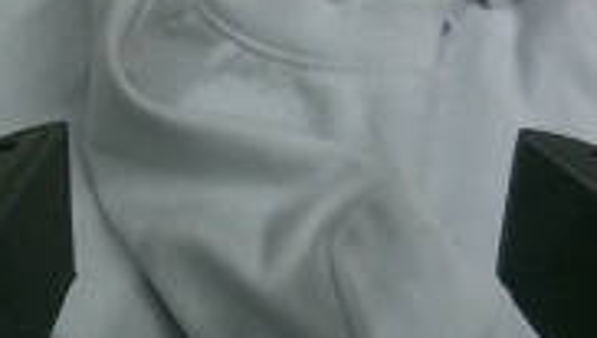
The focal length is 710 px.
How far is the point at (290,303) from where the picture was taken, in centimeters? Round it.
Around 11 centimeters

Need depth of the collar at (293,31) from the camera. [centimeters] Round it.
Around 15 centimeters

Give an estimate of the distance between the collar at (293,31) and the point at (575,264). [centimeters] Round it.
Around 8 centimeters

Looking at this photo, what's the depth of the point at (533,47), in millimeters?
Around 204 millimeters

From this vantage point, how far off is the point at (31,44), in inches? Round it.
Around 6 inches

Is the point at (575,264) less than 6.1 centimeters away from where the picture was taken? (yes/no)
No

